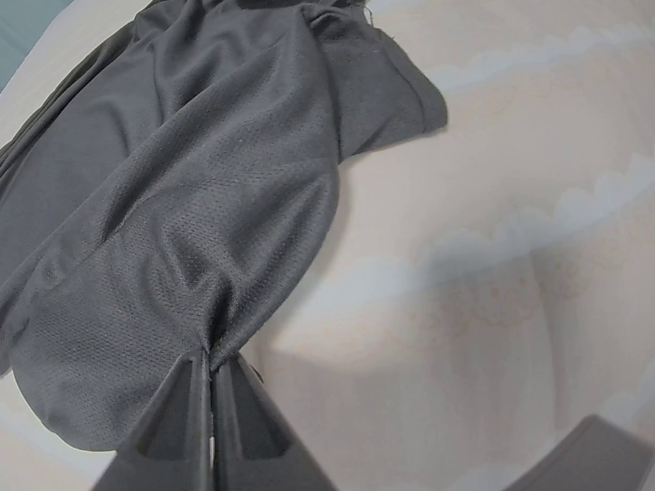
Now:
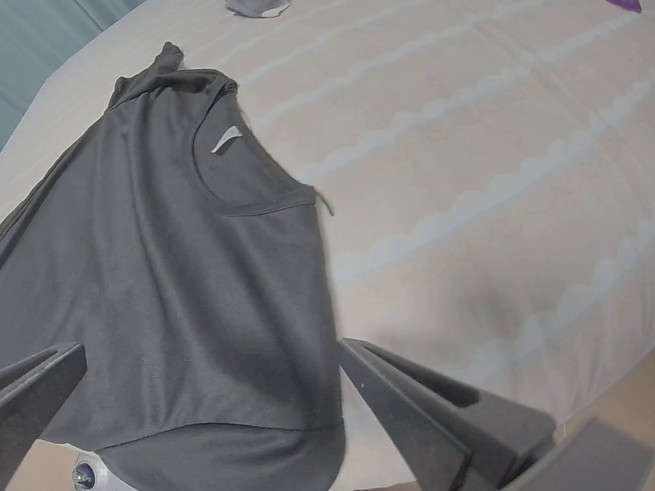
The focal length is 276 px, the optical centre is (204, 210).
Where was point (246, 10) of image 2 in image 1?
out of view
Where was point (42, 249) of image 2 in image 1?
[19, 246]
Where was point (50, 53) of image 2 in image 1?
out of view
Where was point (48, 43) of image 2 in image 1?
out of view
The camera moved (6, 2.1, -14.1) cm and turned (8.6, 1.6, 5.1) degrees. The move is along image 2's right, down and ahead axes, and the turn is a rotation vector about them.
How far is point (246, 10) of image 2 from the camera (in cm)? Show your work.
Match in image 1: out of view, so can't triangulate
Depth ≈ 35.1 cm
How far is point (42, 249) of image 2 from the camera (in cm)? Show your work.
Match in image 1: (19, 246)
Lens distortion: too large to triangulate
Depth ≈ 32.8 cm
